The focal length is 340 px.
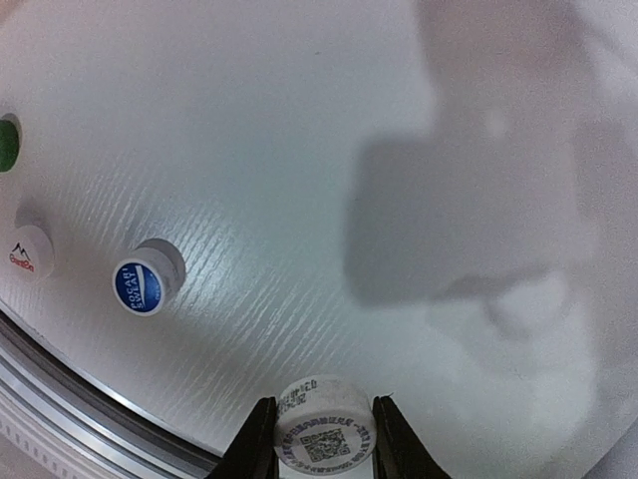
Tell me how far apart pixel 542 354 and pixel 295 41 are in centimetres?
22.5

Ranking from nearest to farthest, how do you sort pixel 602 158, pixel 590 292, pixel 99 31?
pixel 99 31, pixel 602 158, pixel 590 292

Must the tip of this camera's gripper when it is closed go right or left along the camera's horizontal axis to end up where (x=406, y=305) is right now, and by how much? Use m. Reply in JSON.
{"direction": "right", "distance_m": 0.041}

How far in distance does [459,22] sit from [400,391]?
0.195 metres

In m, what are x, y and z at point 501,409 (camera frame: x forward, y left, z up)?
(0.185, -0.121, -0.114)

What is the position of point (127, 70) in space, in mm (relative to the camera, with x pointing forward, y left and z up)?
(130, 92, 79)

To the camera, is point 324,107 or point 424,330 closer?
point 324,107

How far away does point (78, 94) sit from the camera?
0.427 ft

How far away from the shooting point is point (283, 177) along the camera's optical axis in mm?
145

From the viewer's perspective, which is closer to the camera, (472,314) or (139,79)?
(139,79)

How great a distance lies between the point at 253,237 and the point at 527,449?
0.264m

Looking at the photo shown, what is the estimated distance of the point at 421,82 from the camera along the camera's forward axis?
5.40 inches

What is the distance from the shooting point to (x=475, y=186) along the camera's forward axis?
149 millimetres

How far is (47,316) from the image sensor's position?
0.157 m

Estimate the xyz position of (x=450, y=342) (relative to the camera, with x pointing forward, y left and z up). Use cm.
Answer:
(16.9, -7.0, -5.6)

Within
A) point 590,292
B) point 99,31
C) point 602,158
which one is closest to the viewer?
point 99,31

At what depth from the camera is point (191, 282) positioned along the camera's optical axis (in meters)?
0.155

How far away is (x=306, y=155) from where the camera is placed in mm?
144

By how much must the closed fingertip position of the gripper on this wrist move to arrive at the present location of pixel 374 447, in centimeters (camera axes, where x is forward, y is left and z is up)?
(-0.9, -1.4, -0.7)

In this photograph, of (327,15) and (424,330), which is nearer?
(327,15)

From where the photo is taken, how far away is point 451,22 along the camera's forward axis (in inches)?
5.12

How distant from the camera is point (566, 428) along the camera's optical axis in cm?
19.9

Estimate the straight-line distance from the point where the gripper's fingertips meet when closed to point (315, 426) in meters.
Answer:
0.014

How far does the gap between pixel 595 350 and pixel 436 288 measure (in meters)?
0.153

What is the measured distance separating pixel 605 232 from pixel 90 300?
12.00 inches

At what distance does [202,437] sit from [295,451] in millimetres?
136

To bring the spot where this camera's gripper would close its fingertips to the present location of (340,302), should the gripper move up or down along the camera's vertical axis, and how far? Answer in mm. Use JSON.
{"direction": "up", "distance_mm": 22}
